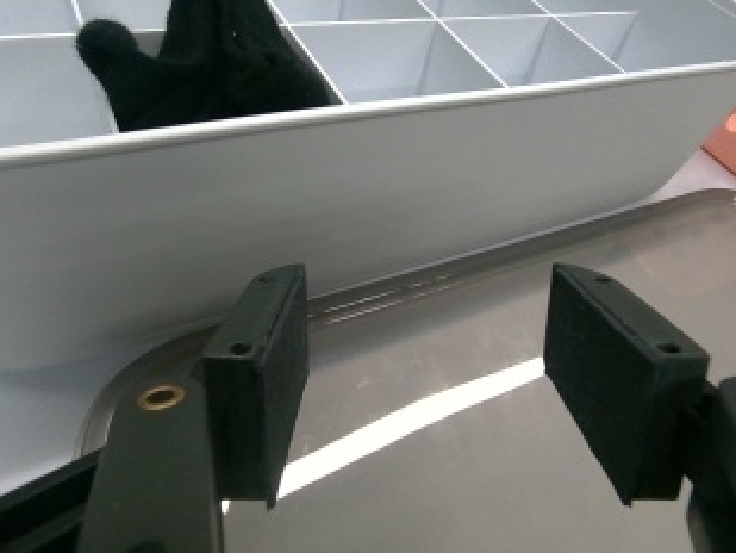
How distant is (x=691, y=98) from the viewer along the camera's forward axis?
0.176 meters

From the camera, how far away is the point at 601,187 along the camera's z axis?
0.202 metres

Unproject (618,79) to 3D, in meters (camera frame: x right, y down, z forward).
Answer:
(0.071, -0.056, 0.145)

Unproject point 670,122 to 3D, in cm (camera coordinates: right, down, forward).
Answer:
(10.9, -5.5, 18.4)

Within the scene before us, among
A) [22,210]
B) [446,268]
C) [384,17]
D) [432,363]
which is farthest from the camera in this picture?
[384,17]

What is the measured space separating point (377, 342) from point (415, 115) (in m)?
0.076

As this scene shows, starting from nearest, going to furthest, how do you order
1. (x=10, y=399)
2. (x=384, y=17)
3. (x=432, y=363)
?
(x=10, y=399) → (x=432, y=363) → (x=384, y=17)

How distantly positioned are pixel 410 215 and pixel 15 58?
0.118m

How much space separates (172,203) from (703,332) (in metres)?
0.195

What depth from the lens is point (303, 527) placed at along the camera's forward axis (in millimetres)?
128

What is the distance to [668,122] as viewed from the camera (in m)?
0.182

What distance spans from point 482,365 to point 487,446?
27 mm

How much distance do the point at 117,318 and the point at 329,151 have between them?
70 mm

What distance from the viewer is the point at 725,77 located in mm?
175

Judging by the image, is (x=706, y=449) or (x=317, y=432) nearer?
(x=706, y=449)

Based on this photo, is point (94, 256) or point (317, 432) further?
point (317, 432)

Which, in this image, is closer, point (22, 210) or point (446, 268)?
point (22, 210)

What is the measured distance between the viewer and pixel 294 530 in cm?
12.8

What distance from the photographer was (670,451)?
0.234 ft

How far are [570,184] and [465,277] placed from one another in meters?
0.051

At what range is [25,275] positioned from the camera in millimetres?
108

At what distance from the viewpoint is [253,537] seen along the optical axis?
0.125 metres

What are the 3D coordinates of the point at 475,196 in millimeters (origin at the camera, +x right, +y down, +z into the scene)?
(34, -25, 163)
